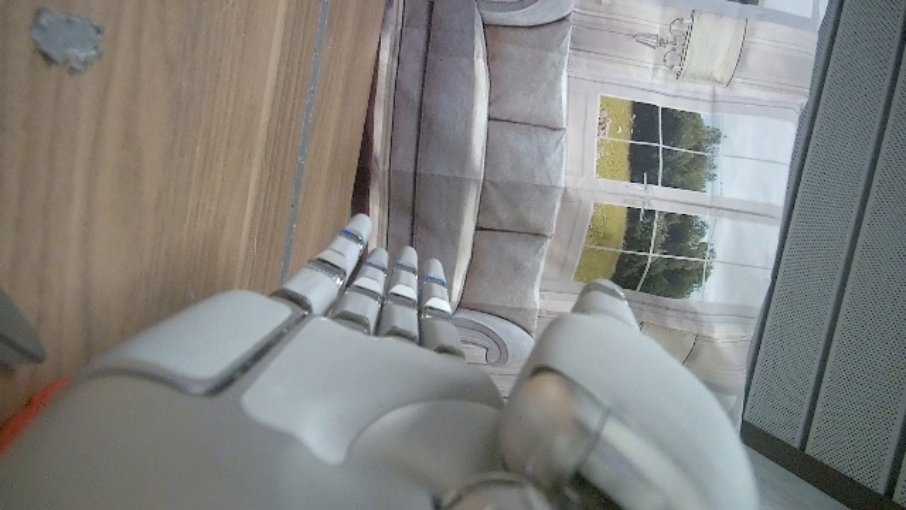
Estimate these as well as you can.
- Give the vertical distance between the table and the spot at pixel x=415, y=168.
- roughly 10.4 cm
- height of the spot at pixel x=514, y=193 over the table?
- roughly 29.2 cm
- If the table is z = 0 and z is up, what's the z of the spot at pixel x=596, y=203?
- roughly 44.5 cm
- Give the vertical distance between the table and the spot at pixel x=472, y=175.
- roughly 20.8 cm
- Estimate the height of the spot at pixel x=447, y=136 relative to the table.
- roughly 15.0 cm
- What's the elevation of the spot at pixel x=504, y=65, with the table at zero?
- roughly 22.9 cm
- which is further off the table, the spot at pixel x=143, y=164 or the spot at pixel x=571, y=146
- the spot at pixel x=571, y=146
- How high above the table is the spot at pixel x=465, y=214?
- roughly 21.1 cm
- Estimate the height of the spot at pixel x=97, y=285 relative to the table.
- roughly 0.0 cm
